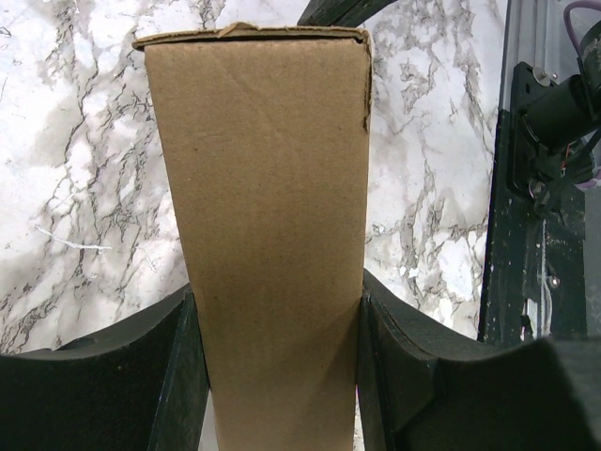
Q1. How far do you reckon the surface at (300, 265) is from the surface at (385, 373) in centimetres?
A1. 3.5

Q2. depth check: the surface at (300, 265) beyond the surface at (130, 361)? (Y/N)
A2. Y.

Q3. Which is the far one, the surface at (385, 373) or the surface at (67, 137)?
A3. surface at (67, 137)

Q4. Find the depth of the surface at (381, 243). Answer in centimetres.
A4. 30.5

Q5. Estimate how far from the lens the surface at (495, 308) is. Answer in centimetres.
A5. 33.0

